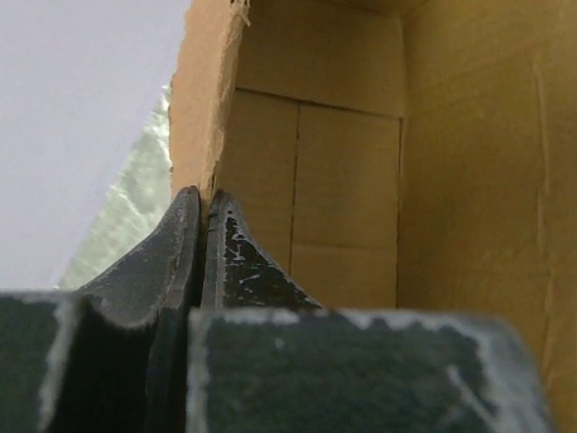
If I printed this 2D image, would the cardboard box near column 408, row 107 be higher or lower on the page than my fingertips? Higher
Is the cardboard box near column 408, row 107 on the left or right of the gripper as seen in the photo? Right
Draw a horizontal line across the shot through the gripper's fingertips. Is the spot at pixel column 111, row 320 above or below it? Below
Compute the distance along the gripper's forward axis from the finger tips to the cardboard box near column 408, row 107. 4.9 in
